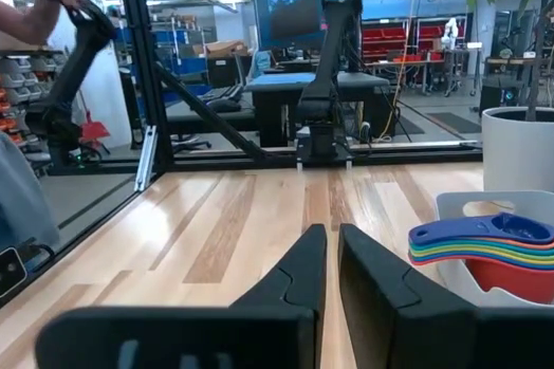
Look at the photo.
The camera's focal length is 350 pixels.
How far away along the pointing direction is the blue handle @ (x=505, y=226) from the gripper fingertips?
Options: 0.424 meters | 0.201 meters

0.201 meters

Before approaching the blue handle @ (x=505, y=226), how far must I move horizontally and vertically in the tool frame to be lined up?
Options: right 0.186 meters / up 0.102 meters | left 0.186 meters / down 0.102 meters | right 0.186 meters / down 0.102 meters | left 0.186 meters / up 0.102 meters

right 0.186 meters / down 0.102 meters

